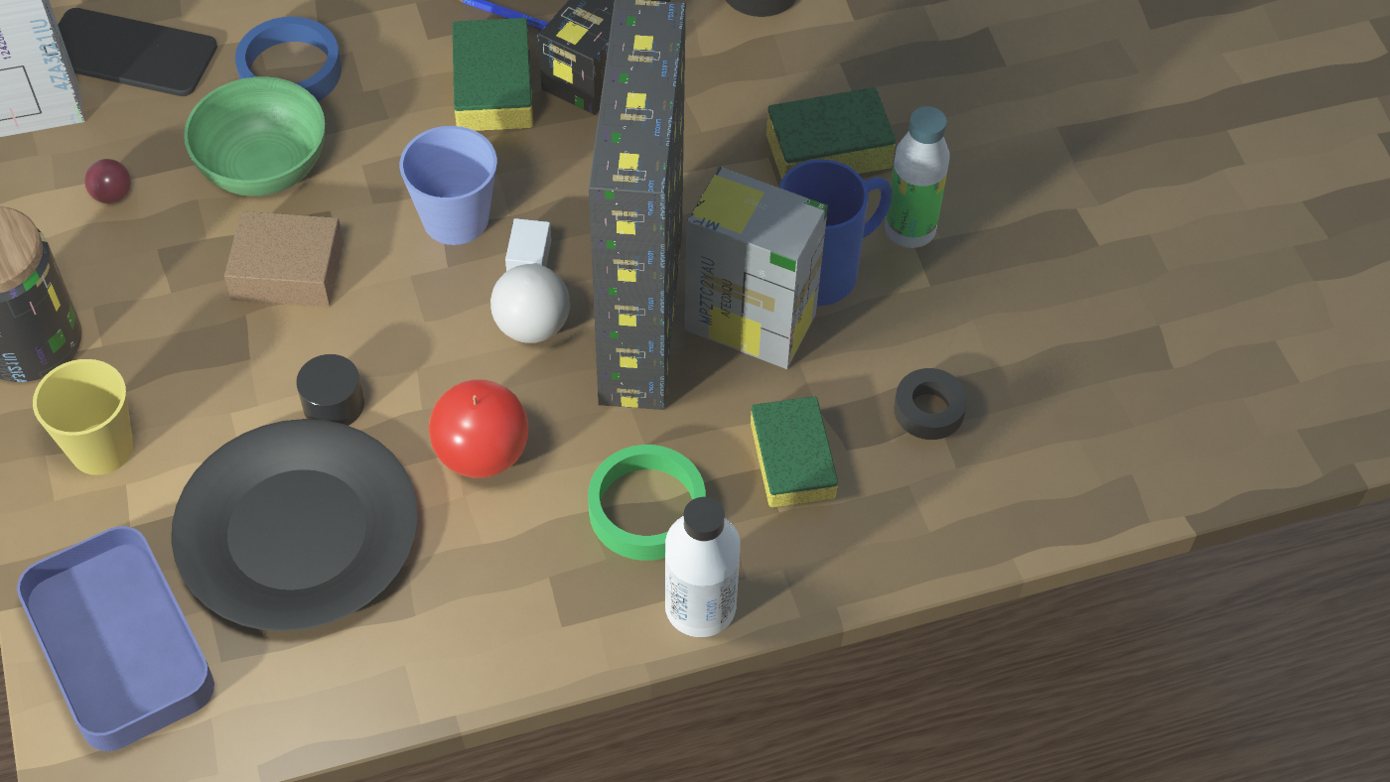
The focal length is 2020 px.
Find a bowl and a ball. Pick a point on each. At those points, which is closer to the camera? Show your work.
Bowl: pixel (255, 135), depth: about 183.8 cm
Ball: pixel (530, 303), depth: about 167.0 cm
Depths: 167.0 < 183.8
Answer: ball
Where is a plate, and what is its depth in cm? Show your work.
Pixel: (294, 525)
Edges: (174, 554), (414, 495)
Span in pixels = sqrt((414 - 174)^2 + (554 - 495)^2) = 247 px
Real span: about 19.2 cm
Depth = focal length * real span / span in pixels = 2020 * 19.2 / 247 = 157.0 cm
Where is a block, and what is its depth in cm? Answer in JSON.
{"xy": [528, 243], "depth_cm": 174.6}
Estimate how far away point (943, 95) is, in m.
1.89
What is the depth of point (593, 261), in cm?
152.2
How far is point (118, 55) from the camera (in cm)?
188.6
